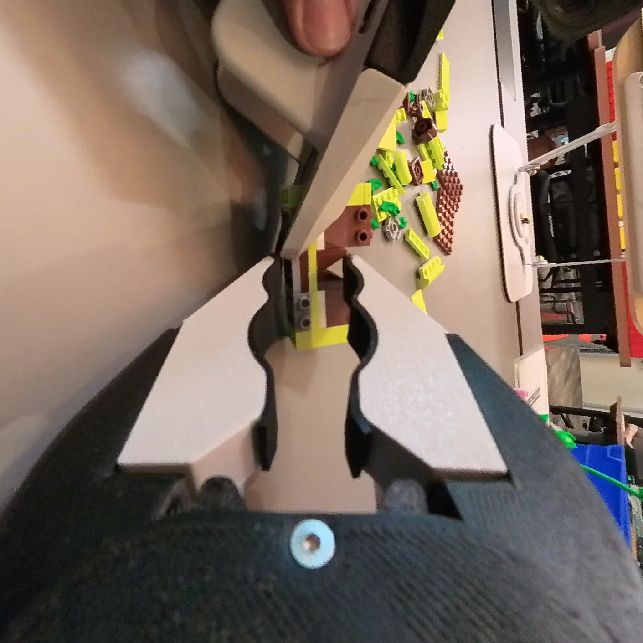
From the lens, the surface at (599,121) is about 142.1 centimeters away.
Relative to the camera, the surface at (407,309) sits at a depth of 10.2 centimeters.
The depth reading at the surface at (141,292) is 11.3 centimeters.
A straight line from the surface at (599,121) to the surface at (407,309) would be 188.6 centimeters long.
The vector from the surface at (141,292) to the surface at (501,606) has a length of 11.1 centimeters.
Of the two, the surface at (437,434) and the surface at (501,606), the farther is the surface at (437,434).
